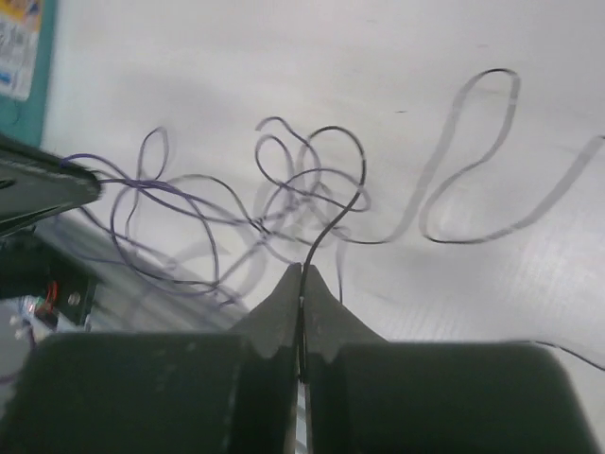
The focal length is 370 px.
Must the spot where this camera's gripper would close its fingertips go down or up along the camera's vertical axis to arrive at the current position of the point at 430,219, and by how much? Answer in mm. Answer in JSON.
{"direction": "up", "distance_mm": 23}

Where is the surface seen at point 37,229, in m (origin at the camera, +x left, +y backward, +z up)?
(0.351, -0.482, -0.004)

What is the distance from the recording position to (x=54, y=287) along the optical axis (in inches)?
18.05

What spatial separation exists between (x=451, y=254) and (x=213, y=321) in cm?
23.4

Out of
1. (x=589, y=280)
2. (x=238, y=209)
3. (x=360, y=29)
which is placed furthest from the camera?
(x=238, y=209)

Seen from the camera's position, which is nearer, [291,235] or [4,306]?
[291,235]

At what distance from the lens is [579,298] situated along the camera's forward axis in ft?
0.798

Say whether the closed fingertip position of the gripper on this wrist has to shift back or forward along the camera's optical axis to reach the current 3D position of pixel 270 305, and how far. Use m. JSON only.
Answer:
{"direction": "back", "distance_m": 0.050}

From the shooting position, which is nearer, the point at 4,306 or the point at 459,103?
the point at 459,103

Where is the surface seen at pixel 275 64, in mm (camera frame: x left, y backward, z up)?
(28, -343, 149)

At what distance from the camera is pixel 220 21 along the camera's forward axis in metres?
0.370

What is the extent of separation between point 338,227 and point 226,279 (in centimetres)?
12.7

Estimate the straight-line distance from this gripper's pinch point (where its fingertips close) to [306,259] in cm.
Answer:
17.7

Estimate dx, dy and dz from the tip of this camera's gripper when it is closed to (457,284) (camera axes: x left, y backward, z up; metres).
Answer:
(-0.113, -0.125, -0.025)

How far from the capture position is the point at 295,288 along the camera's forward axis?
4.47 inches

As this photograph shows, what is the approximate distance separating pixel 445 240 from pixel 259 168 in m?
0.176

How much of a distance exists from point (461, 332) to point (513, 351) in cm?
26.5

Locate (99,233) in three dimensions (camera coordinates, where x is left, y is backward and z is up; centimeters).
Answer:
(24.9, -44.6, -0.8)

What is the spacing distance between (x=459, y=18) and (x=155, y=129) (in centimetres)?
31.1

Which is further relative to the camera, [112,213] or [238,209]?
[112,213]

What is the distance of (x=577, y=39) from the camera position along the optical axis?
0.247 meters

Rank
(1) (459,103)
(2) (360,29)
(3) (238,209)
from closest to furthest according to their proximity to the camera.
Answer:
(1) (459,103) → (2) (360,29) → (3) (238,209)

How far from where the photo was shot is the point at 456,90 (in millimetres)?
277

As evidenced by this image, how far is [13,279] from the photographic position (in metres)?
0.428

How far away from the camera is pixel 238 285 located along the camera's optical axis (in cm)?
35.6

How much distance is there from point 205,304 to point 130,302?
0.109m

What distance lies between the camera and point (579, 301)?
0.243 metres
